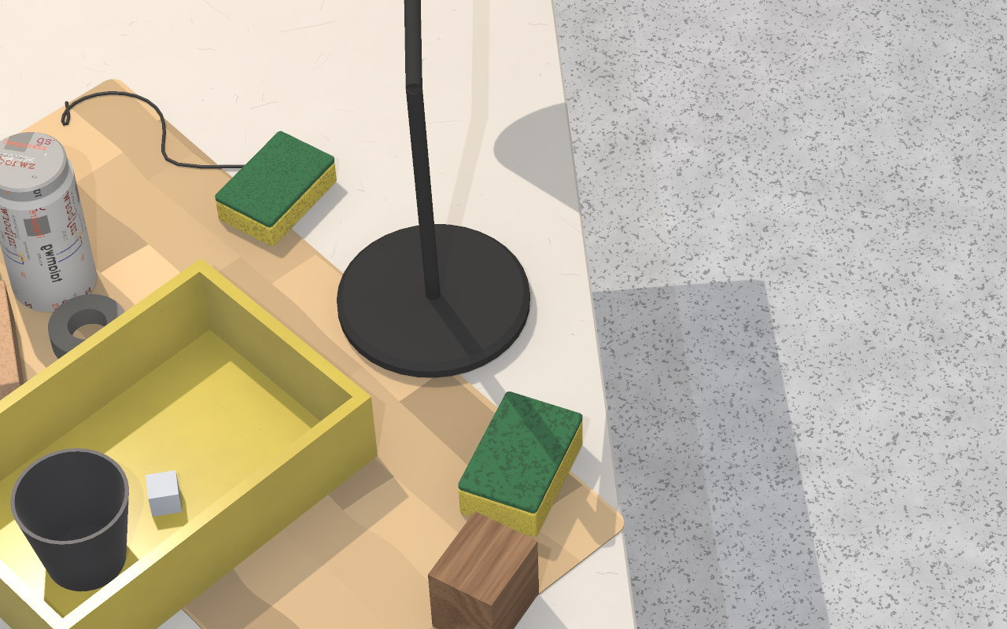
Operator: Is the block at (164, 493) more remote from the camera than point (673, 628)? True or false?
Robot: False.
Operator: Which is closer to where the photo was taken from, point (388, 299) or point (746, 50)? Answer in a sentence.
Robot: Point (388, 299) is nearer the lens.
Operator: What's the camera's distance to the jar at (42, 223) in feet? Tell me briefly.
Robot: 6.7 feet from the camera.
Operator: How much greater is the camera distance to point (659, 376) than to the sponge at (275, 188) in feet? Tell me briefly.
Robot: Roughly 2.5 feet.
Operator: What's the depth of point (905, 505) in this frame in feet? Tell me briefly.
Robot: Looks like 9.2 feet.
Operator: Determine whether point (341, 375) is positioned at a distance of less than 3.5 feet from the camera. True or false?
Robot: False.
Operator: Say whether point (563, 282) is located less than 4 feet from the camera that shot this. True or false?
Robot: False.
